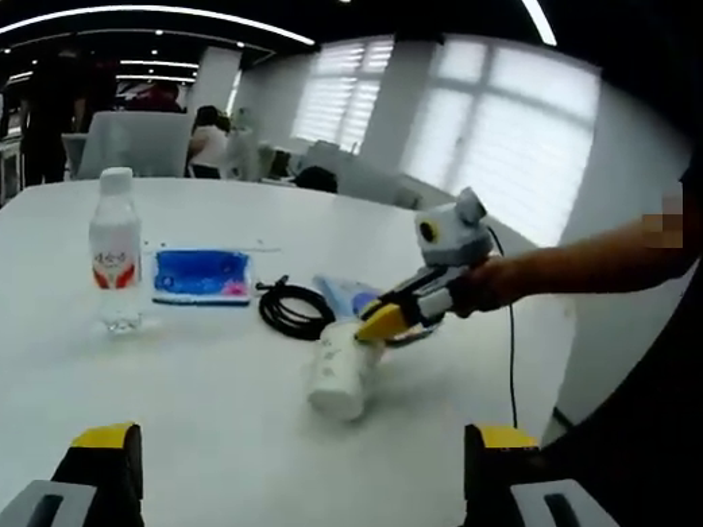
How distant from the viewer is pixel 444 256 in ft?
0.983

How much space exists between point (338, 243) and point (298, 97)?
4.730 meters

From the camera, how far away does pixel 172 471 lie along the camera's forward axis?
146 mm

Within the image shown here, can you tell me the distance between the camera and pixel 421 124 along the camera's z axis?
106.12 inches

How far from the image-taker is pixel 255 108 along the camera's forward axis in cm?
527.3

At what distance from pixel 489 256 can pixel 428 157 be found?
267.2 cm

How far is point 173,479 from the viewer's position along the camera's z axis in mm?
141

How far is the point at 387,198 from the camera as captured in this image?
2417 mm

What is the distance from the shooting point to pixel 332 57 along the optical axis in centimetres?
370.0

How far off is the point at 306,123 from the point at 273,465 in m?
4.680

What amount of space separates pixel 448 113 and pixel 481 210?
8.984ft

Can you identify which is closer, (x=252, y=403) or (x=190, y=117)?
(x=252, y=403)

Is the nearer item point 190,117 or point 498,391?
point 498,391

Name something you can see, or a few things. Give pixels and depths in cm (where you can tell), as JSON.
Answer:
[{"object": "water bottle", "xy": [114, 254]}, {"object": "white paper cup", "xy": [333, 371], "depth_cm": 24.8}, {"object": "white table", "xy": [163, 398], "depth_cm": 20.2}, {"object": "coiled black cable", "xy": [297, 312]}, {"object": "blue pack", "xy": [200, 275], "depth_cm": 36.4}]

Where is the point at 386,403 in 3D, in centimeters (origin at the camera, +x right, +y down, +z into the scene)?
(4.2, 15.2, 28.6)

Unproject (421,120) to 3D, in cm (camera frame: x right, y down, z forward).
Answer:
(76.8, -151.0, 270.0)

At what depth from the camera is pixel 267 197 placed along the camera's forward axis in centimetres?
83.5

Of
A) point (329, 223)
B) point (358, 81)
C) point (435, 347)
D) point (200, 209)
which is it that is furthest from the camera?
point (358, 81)
